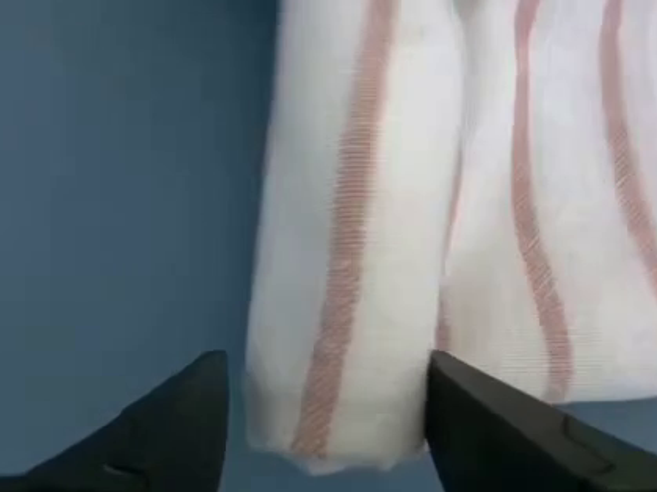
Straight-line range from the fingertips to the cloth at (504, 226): 7.1 cm.
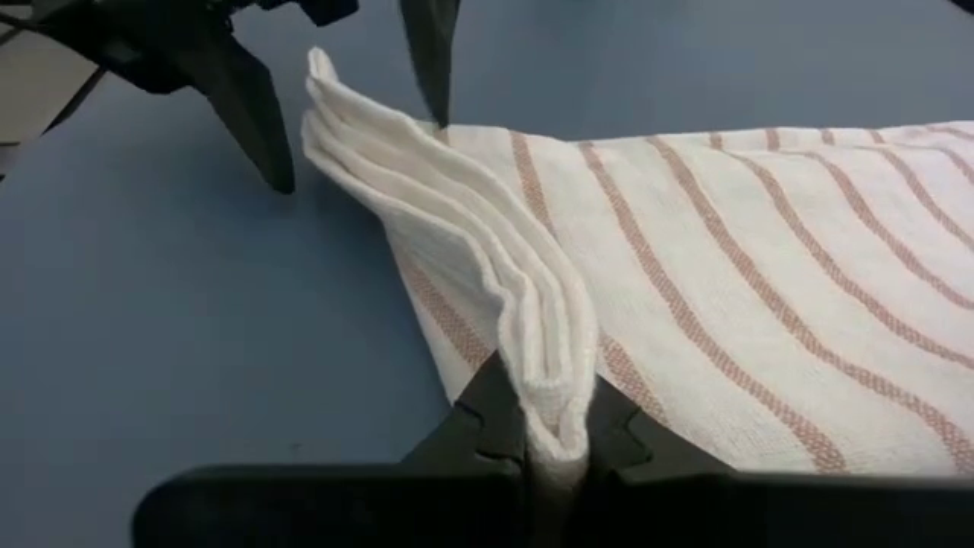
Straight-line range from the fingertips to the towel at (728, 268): 10.4 cm.
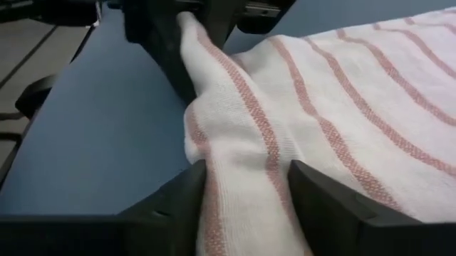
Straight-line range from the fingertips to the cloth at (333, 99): 8.3 cm.
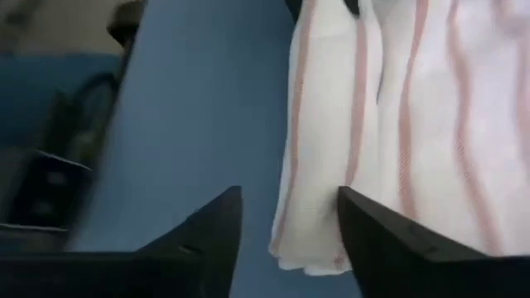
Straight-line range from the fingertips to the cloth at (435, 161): 7.6 cm.
